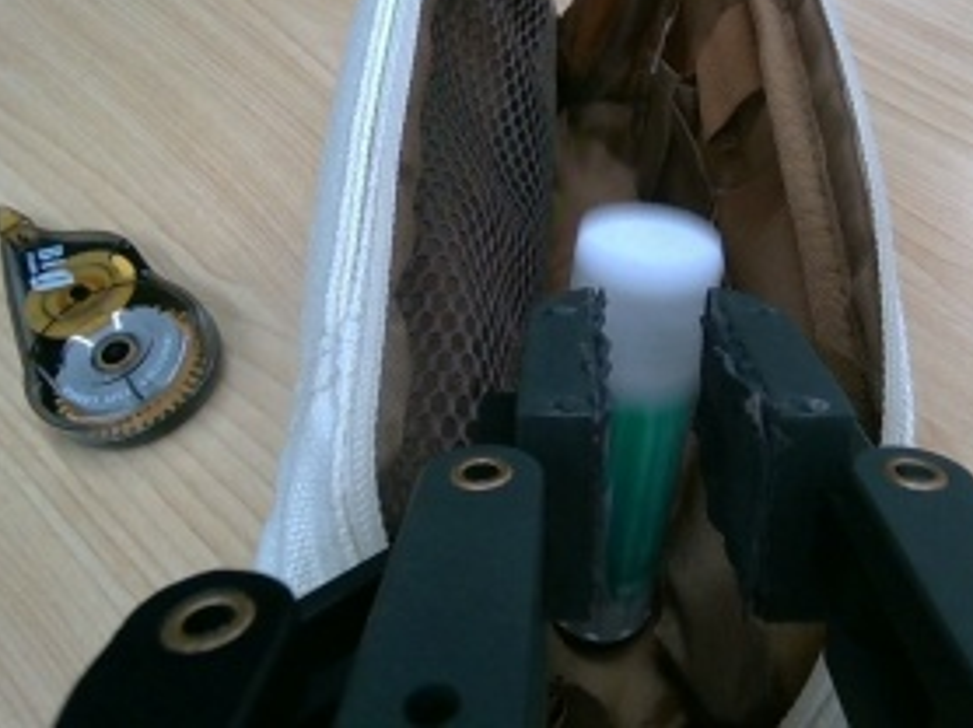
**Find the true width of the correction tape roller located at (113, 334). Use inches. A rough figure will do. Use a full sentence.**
A grasp on the correction tape roller located at (113, 334) requires a jaw opening of about 2 in.

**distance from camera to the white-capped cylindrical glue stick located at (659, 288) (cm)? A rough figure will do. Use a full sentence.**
The distance from the camera to the white-capped cylindrical glue stick located at (659, 288) is 10 cm.

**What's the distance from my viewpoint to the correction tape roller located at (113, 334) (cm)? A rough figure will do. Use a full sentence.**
Along the camera's viewing axis, the correction tape roller located at (113, 334) is 21 cm out.

